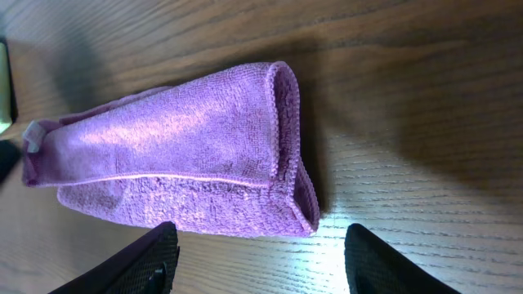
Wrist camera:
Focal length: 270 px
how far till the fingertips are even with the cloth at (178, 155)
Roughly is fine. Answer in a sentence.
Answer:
The fingertips would come level with the cloth at (178, 155) after a forward move of 9 cm.
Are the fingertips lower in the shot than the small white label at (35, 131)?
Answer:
Yes.
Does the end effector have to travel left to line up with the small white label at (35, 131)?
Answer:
Yes
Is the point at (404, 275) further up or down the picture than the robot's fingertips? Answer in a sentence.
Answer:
The point at (404, 275) is further down in the picture.
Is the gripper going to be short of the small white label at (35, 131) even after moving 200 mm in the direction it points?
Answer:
No
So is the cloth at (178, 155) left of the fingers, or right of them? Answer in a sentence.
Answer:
To line up with the cloth at (178, 155), the gripper must shift left.
